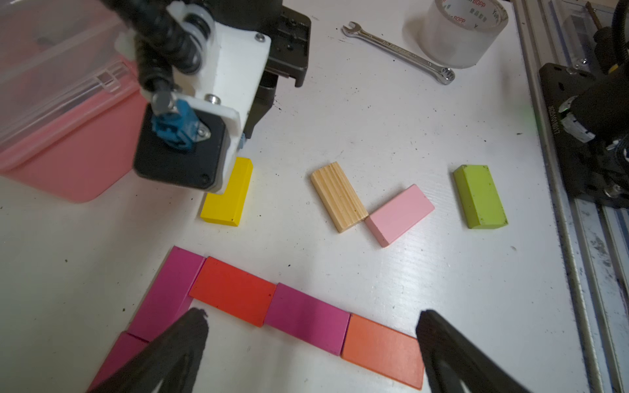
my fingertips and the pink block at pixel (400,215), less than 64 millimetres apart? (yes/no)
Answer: no
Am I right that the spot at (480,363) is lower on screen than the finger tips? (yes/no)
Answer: yes
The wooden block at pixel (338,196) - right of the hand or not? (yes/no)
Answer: yes
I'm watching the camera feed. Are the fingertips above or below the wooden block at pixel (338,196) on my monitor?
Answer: below
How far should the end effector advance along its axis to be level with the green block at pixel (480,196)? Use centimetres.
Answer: 12.6 centimetres
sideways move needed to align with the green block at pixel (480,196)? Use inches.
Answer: right 6.4 inches
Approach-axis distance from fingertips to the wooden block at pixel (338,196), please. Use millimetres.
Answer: 117 millimetres
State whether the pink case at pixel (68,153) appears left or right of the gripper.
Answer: left
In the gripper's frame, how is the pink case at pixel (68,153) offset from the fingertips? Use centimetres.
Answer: left 17.8 centimetres; up 4.2 centimetres; forward 9.3 centimetres
